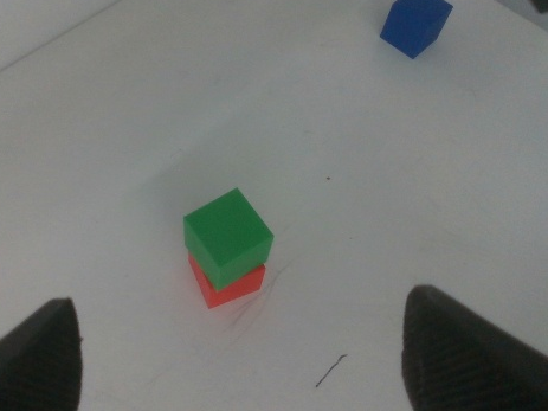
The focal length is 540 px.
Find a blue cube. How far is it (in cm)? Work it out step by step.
Position in the image: (419, 13)
Opposite edges: (392, 7), (437, 35)
Size in pixels = √((437 − 392)² + (35 − 7)²) = 53 px
True size ≈ 6.4 cm
Distance = focal length × true size / size in pixels = 540 × 6.4 / 53 = 65.2 cm
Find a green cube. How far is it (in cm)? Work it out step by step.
Position in the image: (226, 232)
Opposite edges: (194, 259), (260, 217)
Size in pixels = √((260 − 194)² + (259 − 217)²) = 78 px
True size ≈ 6.4 cm
Distance = focal length × true size / size in pixels = 540 × 6.4 / 78 = 44.3 cm
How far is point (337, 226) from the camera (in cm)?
53.0
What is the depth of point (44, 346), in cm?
9.9
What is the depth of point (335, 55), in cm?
65.4
